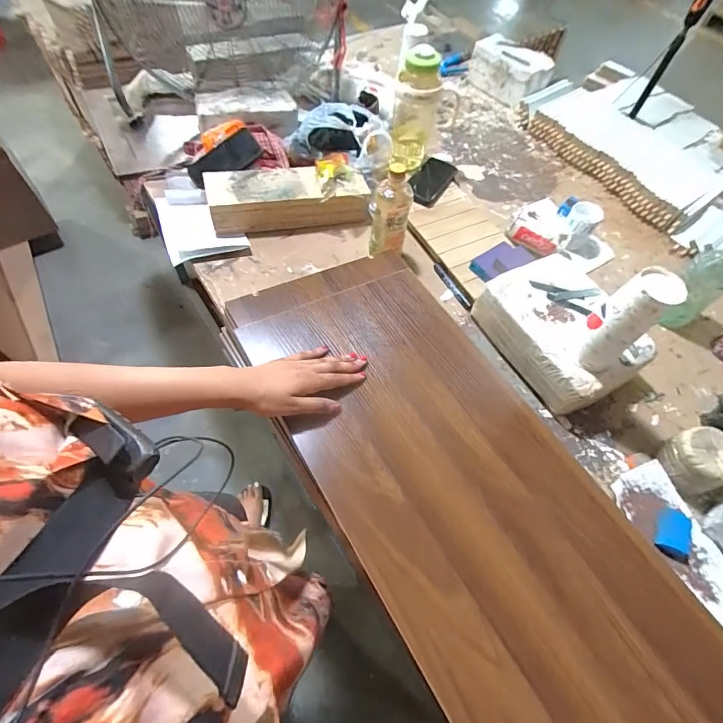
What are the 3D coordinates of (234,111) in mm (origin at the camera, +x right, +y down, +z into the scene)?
(-297, -586, 952)

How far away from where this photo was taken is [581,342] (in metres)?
0.68

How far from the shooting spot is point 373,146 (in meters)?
0.95

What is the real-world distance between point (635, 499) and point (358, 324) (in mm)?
541

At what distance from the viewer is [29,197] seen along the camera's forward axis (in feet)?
5.97

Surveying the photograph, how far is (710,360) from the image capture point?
836 mm

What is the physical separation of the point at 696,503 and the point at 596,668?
428 millimetres

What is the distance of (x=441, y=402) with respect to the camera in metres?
0.59

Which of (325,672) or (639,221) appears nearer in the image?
(639,221)

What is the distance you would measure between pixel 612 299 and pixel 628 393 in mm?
279

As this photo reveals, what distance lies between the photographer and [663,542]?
1.996 feet

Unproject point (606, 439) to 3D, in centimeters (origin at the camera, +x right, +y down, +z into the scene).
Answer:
(43.6, 13.9, 72.2)

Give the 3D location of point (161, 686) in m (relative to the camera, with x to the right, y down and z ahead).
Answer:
(-0.094, 0.152, 0.190)

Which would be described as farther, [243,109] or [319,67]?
[319,67]

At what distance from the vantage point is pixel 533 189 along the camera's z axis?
1076mm

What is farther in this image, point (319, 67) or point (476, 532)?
point (319, 67)

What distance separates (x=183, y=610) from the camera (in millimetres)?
181

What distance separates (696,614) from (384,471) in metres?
0.40

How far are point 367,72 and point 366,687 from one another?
73.29 inches

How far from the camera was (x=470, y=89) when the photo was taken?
1305 millimetres

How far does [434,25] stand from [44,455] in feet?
6.23

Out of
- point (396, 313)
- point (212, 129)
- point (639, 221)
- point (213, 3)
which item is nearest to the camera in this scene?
point (396, 313)

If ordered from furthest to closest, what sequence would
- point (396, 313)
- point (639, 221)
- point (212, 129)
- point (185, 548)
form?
1. point (639, 221)
2. point (212, 129)
3. point (396, 313)
4. point (185, 548)
